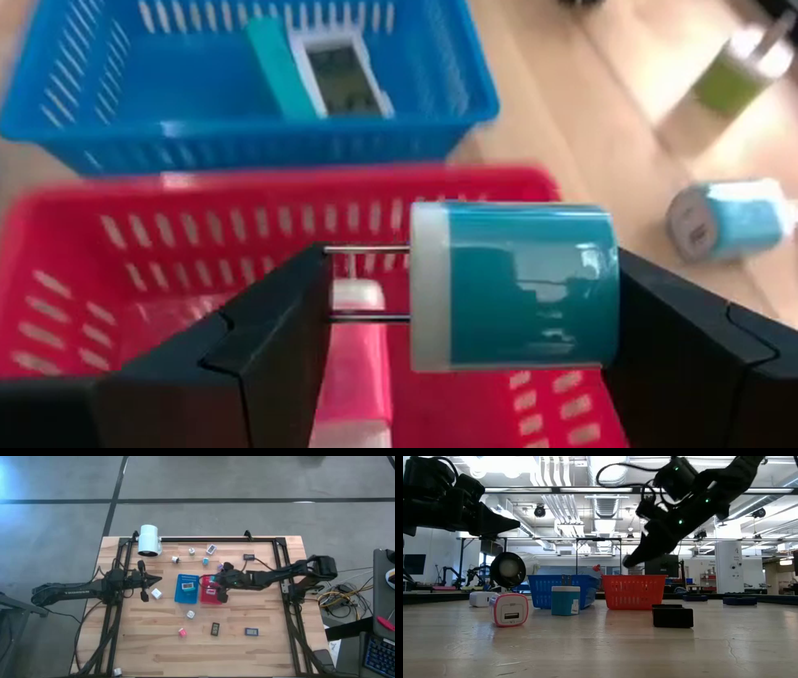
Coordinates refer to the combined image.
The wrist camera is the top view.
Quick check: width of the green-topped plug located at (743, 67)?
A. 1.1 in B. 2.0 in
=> A
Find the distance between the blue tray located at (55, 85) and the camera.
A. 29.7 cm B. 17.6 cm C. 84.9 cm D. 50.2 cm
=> B
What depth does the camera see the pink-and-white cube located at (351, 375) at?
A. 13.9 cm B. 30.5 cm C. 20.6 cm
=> A
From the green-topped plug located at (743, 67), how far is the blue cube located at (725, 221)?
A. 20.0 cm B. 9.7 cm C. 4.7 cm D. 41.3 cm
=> B
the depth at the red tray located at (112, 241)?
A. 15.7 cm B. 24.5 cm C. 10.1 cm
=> A
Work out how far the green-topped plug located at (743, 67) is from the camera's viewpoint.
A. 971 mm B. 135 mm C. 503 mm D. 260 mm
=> D
